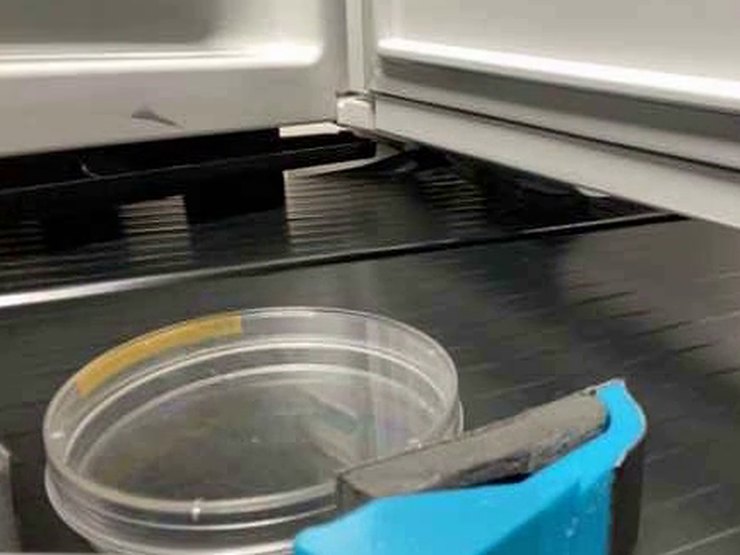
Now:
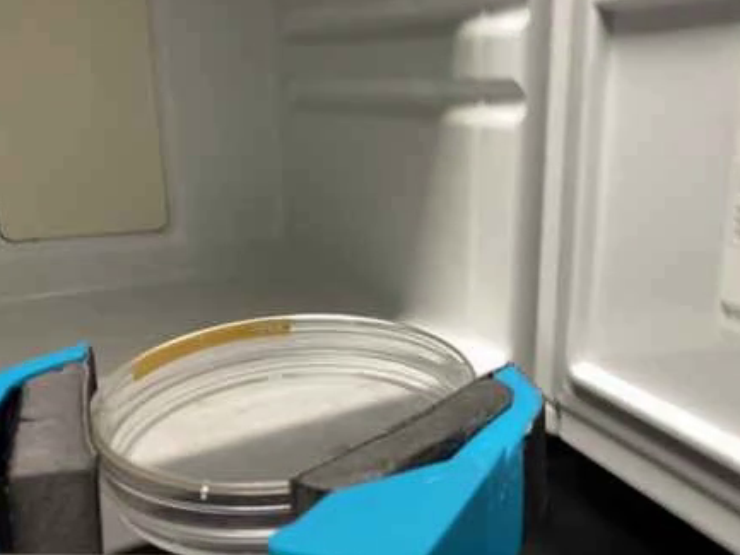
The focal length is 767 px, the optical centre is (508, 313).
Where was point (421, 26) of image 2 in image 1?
out of view
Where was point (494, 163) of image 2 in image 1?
out of view
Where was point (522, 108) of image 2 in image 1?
out of view
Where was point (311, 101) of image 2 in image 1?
out of view
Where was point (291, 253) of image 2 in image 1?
out of view
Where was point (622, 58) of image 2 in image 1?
out of view
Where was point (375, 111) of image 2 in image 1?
out of view
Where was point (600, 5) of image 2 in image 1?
out of view
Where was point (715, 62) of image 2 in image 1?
out of view
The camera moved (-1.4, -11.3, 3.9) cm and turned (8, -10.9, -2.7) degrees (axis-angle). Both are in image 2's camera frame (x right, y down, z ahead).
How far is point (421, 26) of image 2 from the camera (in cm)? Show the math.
In image 1: out of view, so can't triangulate
Depth by eye ≈ 43.8 cm
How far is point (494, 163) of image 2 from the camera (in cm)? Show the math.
In image 1: out of view, so can't triangulate
Depth by eye ≈ 40.8 cm
